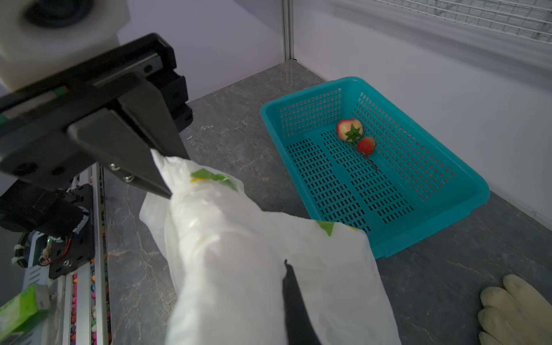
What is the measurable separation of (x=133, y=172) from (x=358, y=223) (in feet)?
1.204

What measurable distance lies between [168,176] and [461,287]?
43.6cm

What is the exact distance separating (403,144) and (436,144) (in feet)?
0.191

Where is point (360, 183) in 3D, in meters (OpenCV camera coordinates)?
(0.176, 0.036, 0.420)

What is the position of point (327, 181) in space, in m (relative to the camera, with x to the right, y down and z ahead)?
(0.110, 0.032, 0.434)

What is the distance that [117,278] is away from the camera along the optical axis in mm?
355

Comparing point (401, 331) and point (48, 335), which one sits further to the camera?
point (48, 335)

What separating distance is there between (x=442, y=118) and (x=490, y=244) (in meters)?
0.249

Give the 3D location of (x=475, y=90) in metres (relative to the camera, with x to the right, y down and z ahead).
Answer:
(0.377, -0.134, 0.370)

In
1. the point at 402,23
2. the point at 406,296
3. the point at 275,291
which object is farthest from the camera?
the point at 402,23

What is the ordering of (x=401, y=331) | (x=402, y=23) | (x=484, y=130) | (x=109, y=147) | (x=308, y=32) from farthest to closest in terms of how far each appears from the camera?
1. (x=308, y=32)
2. (x=402, y=23)
3. (x=484, y=130)
4. (x=401, y=331)
5. (x=109, y=147)

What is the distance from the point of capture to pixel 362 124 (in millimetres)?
479

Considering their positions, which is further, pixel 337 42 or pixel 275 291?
pixel 337 42

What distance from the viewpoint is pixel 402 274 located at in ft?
1.054

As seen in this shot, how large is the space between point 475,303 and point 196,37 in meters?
0.838

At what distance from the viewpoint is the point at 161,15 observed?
1.697 ft

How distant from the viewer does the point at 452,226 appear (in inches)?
14.07

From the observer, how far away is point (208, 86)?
0.683 metres

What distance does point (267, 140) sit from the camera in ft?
1.730

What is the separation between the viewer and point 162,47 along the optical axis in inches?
5.01

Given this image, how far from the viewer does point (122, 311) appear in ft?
1.064

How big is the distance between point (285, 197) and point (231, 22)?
0.560 meters

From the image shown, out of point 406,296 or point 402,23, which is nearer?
point 406,296
